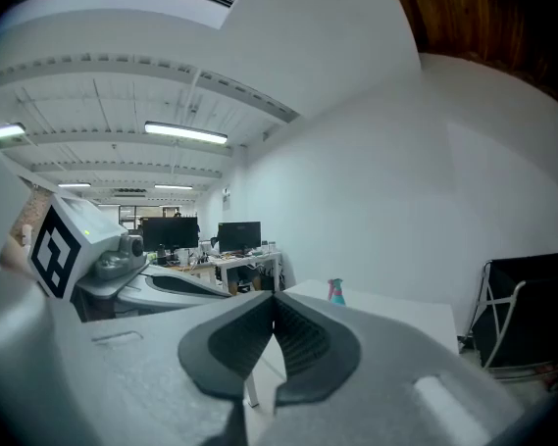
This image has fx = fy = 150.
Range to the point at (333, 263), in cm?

About 157.3 cm.

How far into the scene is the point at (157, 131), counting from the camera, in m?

About 1.400 m.

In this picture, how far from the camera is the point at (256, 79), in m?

About 1.073 m.

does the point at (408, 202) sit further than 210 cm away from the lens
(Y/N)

N.

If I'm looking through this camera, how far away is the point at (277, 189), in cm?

About 222.4 cm.

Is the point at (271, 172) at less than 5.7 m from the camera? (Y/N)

Y.

